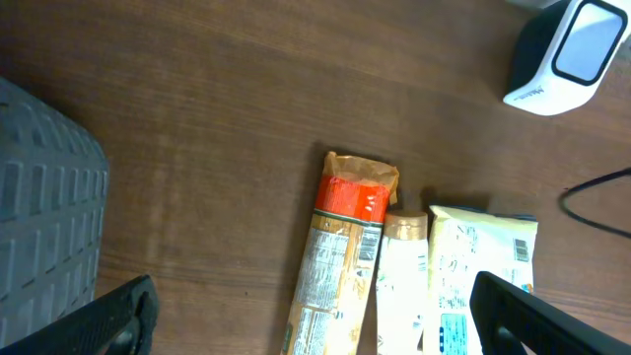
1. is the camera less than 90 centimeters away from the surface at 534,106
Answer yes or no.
yes
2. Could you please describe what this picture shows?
The picture shows a brown wooden surface with several packaged items lying side by side, a grey plastic container, a white and black device, and a black cable, with dark gripper fingers at the bottom edges.
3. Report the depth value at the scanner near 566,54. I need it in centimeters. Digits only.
36.8
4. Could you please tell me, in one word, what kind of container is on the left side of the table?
Basket
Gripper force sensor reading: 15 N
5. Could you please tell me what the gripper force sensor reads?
It reads 15 N.
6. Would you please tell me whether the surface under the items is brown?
Yes, the surface is brown.
